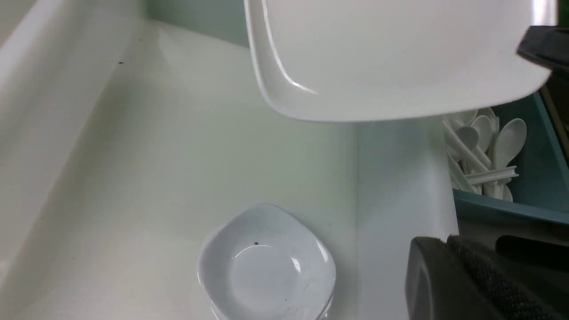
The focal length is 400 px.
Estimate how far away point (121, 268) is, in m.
0.385
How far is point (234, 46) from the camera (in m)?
0.594
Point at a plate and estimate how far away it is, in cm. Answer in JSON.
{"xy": [267, 267], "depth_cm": 42.7}
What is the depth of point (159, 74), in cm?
52.7
